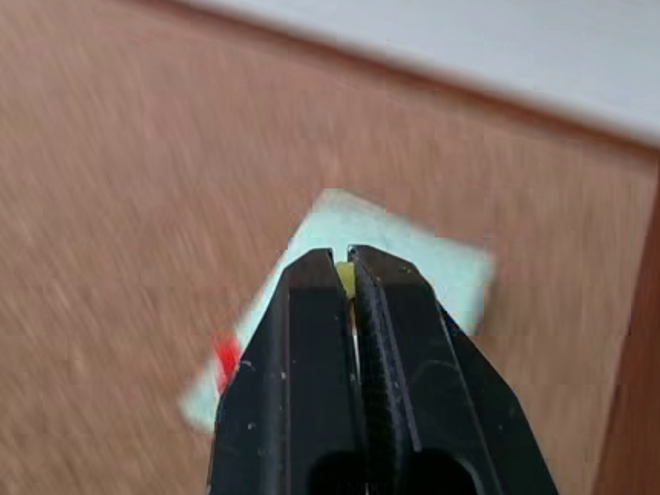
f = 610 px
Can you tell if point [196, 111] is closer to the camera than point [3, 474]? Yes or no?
no
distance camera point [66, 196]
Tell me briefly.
Point [66, 196] lies at roughly 180 mm from the camera.
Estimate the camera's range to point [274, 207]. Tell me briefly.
The camera is separated from point [274, 207] by 186 mm.
